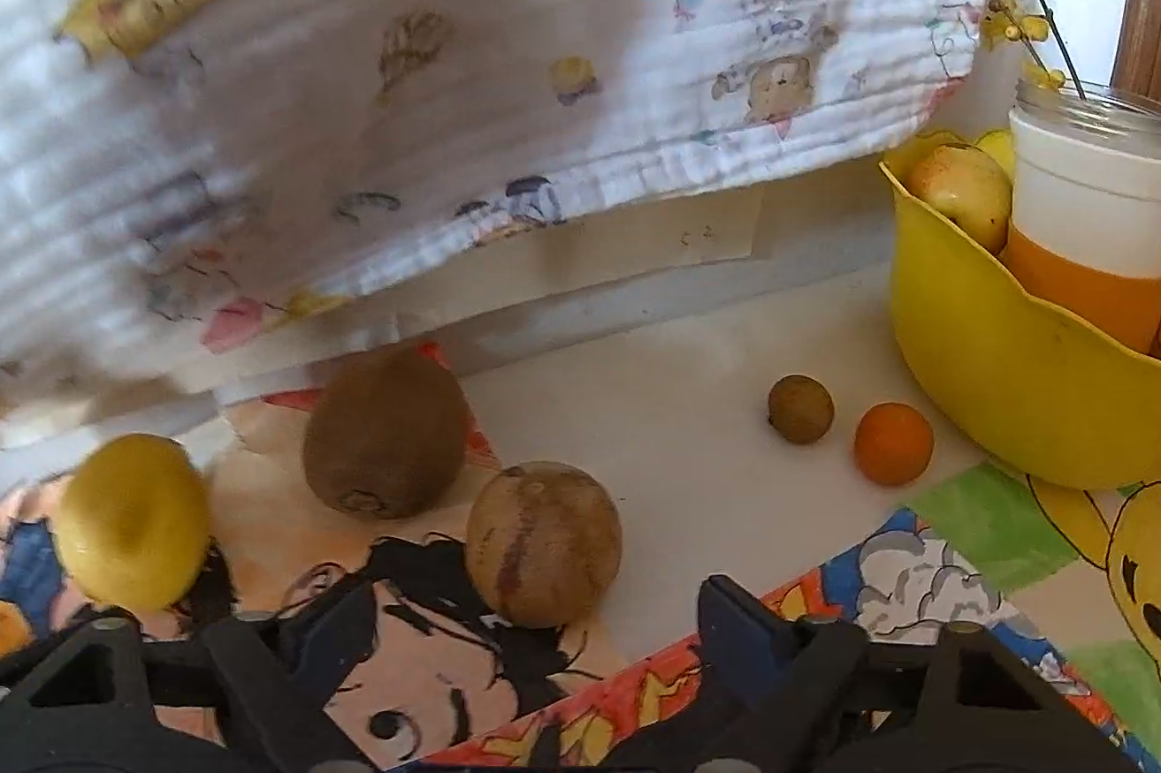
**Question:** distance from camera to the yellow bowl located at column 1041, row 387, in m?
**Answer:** 0.190 meters.

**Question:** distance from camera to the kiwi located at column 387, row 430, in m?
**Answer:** 0.211 meters.

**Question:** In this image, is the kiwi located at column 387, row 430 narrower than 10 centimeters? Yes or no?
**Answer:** Yes.

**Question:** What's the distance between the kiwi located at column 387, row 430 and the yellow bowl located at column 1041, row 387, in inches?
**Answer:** 9.2 inches.

